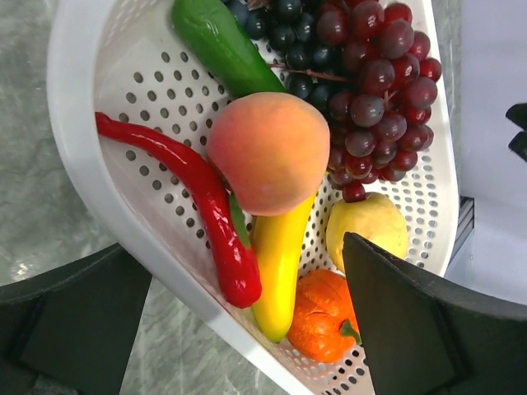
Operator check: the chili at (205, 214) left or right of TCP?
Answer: Left
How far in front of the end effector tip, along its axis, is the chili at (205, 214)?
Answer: ~3.4cm
